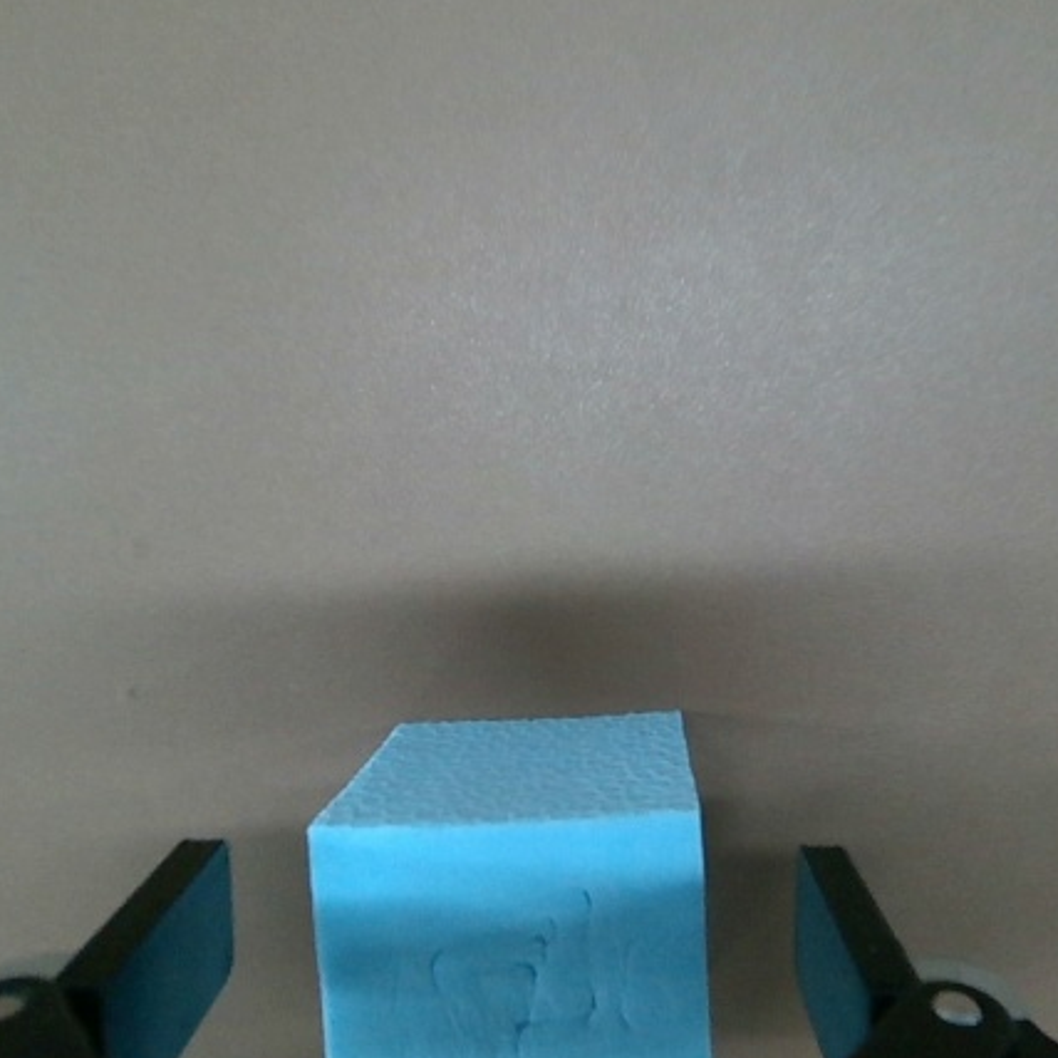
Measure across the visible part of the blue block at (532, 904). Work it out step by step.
Physical size: about 5.5 cm
Edges: (316, 913), (702, 898)
Size in the image = sqrt((702 - 316)^2 + (913 - 898)^2) = 386 px
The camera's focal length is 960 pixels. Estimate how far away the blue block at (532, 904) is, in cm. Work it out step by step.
Distance = focal length * physical size / size in the image = 960 * 5.5 / 386 = 13.7 cm
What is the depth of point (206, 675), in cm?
19.7
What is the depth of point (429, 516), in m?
0.192
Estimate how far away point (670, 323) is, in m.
0.187
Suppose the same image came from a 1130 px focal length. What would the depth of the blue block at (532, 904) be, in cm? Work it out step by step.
Distance = focal length * physical size / size in the image = 1130 * 5.5 / 386 = 16.1 cm
